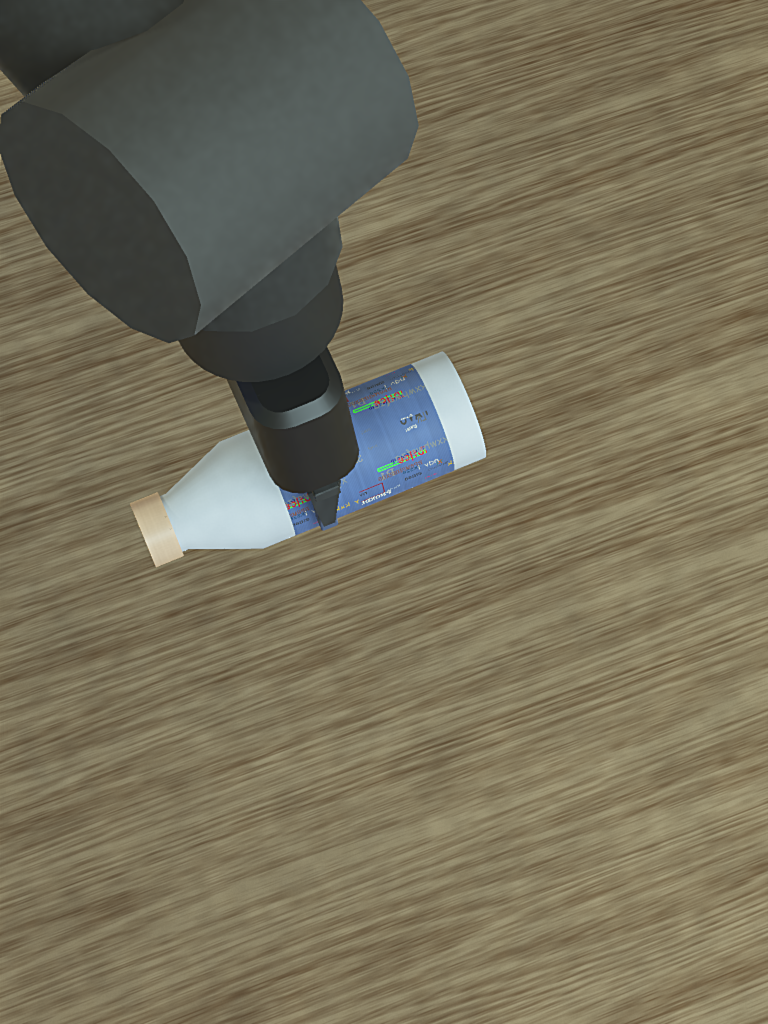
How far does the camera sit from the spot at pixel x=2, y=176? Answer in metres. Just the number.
2.38
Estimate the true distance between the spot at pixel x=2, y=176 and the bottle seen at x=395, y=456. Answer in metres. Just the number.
1.23
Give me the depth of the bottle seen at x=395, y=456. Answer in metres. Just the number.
1.22
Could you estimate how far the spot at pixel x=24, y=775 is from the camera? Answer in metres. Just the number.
2.08
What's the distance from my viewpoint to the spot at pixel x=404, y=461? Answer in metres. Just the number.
1.22
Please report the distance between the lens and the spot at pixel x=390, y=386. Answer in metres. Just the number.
1.23
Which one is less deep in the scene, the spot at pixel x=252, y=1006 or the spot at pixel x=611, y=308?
spot at pixel x=252, y=1006
